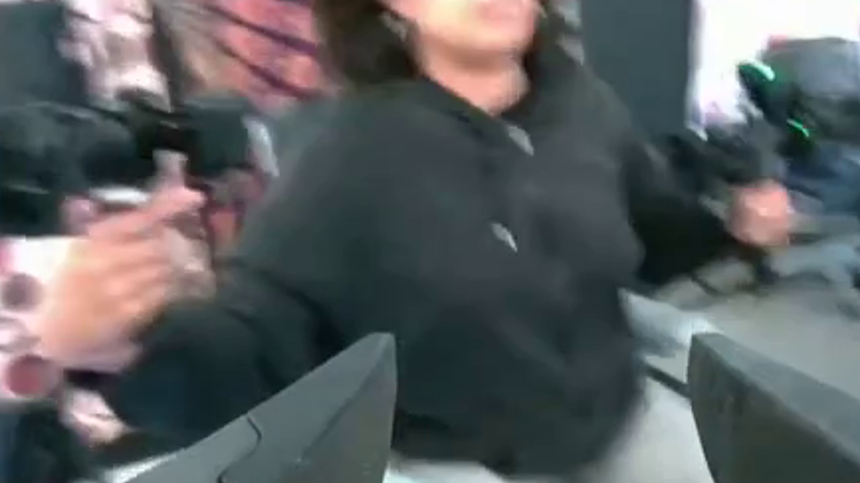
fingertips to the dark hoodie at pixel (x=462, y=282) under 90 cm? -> Yes.
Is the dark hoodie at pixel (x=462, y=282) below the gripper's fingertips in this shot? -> No.
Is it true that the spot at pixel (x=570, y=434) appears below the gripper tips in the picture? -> Yes.
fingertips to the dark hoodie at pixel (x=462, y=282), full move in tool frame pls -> 3.8 cm to the left, 13.1 cm down, 35.4 cm forward.
